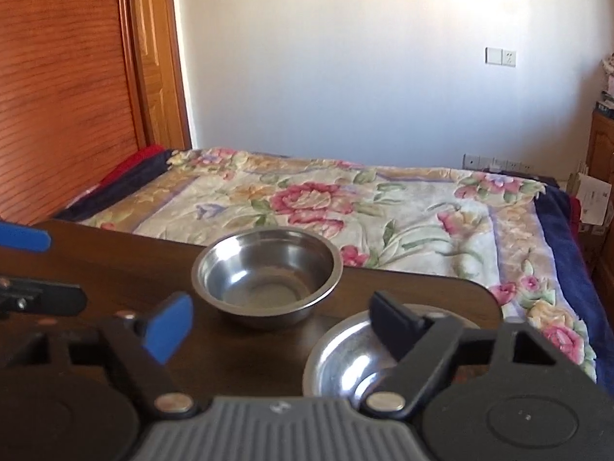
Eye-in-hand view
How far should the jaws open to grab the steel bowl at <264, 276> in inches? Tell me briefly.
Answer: I'd say 4.6 in.
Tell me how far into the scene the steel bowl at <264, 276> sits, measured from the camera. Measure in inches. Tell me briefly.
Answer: Somewhere near 13.6 in.
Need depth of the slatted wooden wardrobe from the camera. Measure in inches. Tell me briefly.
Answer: The depth is 31.1 in.
